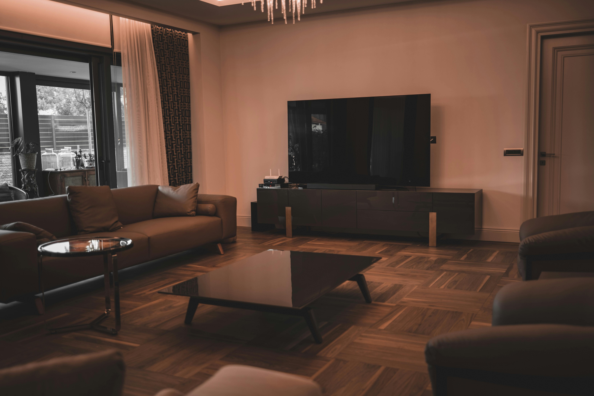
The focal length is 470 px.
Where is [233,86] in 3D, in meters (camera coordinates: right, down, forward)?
(-0.85, -1.49, 6.36)

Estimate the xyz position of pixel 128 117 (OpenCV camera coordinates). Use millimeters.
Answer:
(-1894, -901, 5328)

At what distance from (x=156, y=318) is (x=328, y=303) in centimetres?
111

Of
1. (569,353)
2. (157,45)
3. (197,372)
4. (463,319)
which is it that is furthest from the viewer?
(157,45)

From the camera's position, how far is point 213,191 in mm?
6277

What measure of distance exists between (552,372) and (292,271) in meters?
1.94

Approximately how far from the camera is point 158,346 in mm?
2504

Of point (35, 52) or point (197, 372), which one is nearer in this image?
point (197, 372)

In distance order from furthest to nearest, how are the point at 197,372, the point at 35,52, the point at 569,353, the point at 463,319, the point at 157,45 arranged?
the point at 157,45 > the point at 35,52 > the point at 463,319 > the point at 197,372 > the point at 569,353

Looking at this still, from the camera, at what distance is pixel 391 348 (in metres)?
2.41

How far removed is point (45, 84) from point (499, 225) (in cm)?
502

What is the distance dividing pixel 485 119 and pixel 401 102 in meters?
0.90

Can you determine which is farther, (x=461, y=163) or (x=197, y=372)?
(x=461, y=163)

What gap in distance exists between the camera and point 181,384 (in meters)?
2.09

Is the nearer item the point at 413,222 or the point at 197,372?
the point at 197,372

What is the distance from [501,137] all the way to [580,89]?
2.75 ft

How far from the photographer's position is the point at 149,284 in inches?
146

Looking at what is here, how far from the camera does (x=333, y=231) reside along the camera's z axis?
5.91 meters

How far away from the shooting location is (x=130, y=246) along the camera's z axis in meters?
2.68

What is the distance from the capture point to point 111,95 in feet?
17.4

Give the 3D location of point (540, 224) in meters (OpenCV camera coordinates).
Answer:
(1.56, 0.17, 3.03)

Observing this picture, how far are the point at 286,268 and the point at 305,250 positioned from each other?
185 cm

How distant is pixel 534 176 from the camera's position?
482 centimetres
